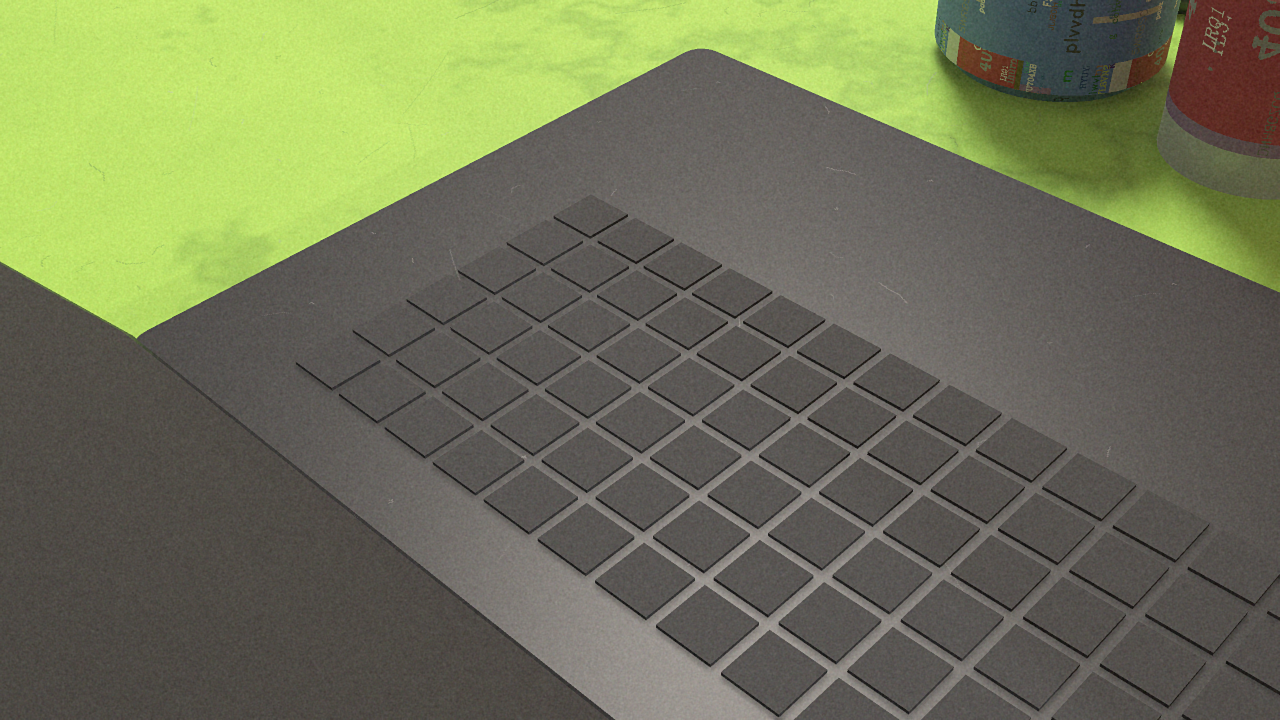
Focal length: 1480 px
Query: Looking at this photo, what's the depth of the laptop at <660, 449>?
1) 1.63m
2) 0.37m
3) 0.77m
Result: 2
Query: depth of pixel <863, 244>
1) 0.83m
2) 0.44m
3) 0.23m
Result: 2
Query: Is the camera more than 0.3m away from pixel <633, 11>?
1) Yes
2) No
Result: 1
